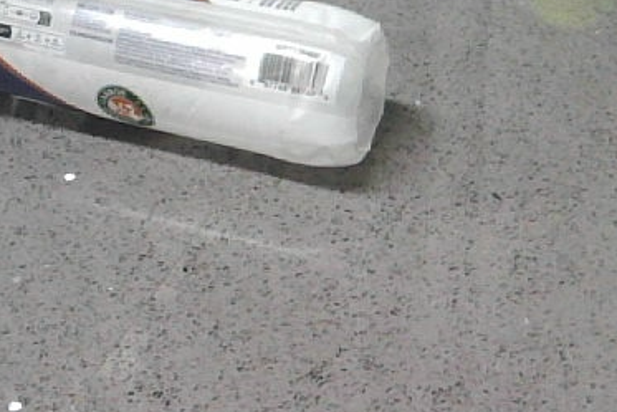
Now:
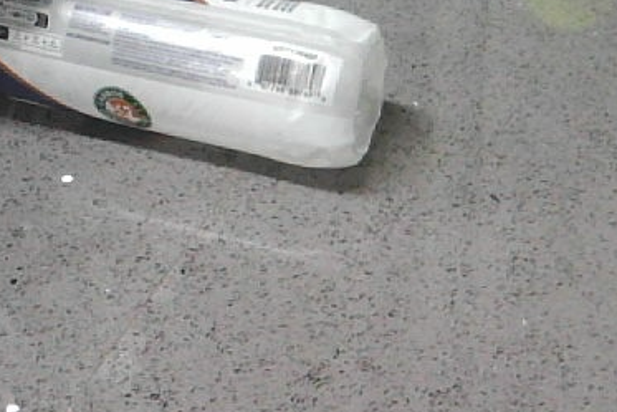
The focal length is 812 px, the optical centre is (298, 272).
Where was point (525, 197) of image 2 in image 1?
[527, 196]
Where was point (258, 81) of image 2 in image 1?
[261, 80]
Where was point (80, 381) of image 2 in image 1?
[83, 379]
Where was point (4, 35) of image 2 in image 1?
[6, 33]
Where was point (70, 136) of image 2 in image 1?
[72, 134]
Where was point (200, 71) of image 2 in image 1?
[203, 70]
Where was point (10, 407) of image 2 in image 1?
[13, 405]
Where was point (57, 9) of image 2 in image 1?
[59, 7]
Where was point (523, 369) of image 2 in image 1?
[525, 368]
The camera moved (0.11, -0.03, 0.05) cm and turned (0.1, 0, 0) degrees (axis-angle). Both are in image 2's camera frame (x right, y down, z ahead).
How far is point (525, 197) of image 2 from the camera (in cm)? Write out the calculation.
Match in image 1: (527, 196)
Lens distortion: small
Corrected for the turn = (527, 196) rotated by (-0.1, 0, 0) degrees = (527, 197)
Shift in x = 527 - 525 = 2 px, too small to triangulate
Estimated depth ≈ 39.2 cm
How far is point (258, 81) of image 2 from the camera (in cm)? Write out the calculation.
Match in image 1: (261, 80)
Lens distortion: small
Corrected for the turn = (261, 80) rotated by (-0.1, 0, 0) degrees = (261, 81)
Shift in x = 261 - 258 = 3 px, too small to triangulate
Estimated depth ≈ 36.6 cm
